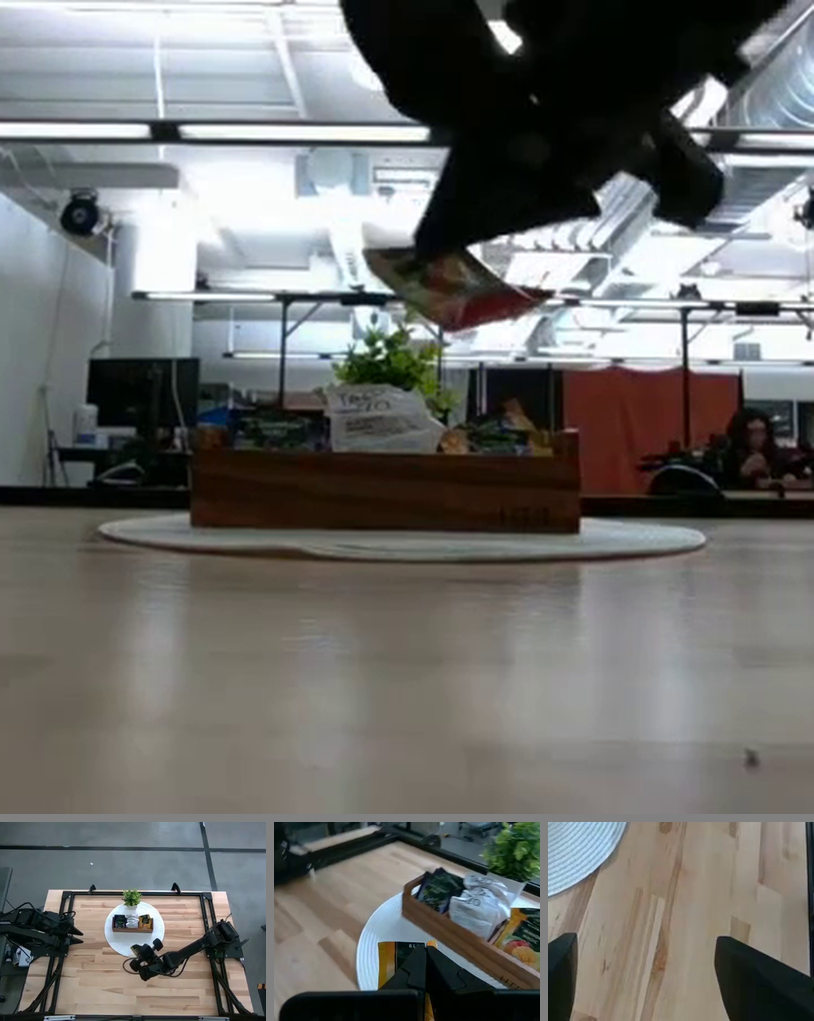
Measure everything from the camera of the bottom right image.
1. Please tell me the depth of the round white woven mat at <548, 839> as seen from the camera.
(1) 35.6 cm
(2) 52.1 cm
1
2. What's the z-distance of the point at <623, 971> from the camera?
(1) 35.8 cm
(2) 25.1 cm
1
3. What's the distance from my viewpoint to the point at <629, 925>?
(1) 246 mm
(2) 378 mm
2
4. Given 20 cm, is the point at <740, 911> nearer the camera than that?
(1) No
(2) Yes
1
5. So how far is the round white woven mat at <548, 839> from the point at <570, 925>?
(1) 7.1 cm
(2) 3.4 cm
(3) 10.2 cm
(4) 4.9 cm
3
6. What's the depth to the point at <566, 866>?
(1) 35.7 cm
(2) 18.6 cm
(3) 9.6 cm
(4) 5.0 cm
1
